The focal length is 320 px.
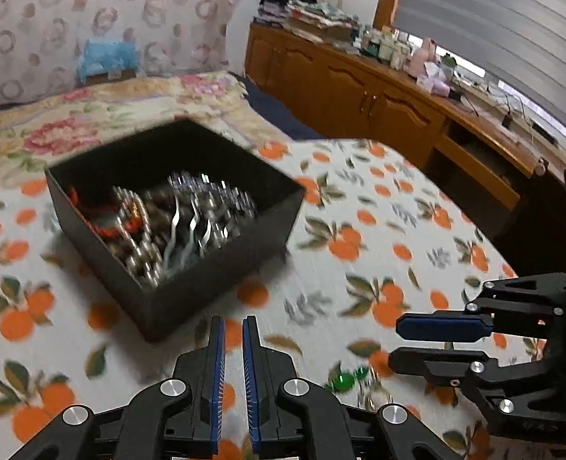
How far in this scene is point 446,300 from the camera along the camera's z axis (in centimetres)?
24.9

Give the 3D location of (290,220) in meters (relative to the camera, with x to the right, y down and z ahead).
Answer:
(0.005, -0.006, 0.214)

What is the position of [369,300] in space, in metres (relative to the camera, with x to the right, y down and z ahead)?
(0.066, 0.052, 0.227)

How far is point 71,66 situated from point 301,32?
1385 mm

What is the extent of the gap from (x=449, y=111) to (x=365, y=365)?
124.4 centimetres

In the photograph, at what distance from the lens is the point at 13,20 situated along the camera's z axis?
37.67 inches

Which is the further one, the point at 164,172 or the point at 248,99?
the point at 248,99

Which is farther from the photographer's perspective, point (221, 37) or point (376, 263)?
point (221, 37)

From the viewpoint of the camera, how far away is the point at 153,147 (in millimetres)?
232

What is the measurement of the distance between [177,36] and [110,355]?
2.07 m

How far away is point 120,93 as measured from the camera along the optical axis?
1050 millimetres

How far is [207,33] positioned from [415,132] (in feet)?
4.71

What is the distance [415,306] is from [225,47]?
7.208ft

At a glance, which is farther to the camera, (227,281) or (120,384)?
(227,281)

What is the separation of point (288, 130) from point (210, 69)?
1.23m

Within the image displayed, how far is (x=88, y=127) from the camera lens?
33.23 inches

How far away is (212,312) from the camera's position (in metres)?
0.19

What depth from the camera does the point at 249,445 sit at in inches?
5.28

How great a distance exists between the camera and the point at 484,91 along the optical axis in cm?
128.3

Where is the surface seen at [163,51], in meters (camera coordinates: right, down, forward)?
(-0.713, -1.152, 1.676)

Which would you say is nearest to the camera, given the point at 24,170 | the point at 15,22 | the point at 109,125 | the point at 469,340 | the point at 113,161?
the point at 469,340

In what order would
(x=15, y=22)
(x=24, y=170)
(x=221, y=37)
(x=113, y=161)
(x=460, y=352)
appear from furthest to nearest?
(x=221, y=37) > (x=15, y=22) > (x=24, y=170) > (x=113, y=161) > (x=460, y=352)

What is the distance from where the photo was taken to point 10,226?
0.18 meters
